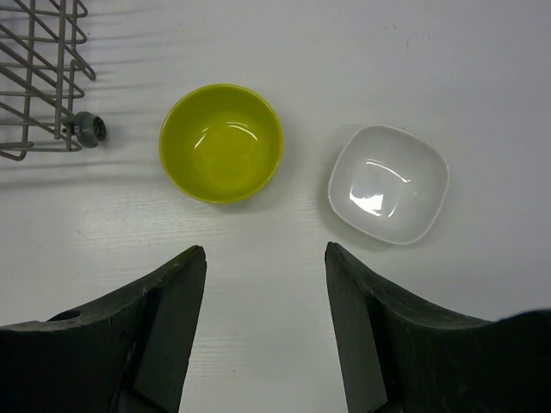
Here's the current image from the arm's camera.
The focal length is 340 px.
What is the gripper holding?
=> Nothing.
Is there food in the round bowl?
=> No, it's empty.
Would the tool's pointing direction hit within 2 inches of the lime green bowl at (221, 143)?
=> no
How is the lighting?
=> The lighting is somewhat dim, with soft shadows and bright reflections on the shiny surfaces.
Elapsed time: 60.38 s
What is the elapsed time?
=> The elapsed time is 60.38 s.
